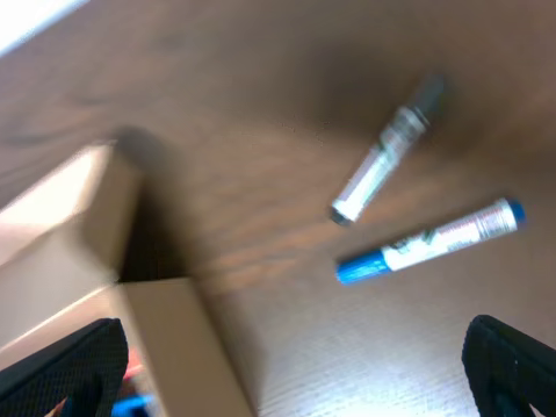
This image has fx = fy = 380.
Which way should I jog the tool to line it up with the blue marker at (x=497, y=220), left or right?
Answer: Right.
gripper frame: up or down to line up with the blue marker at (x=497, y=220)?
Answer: Down.
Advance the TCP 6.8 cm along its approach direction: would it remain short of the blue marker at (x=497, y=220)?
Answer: Yes.
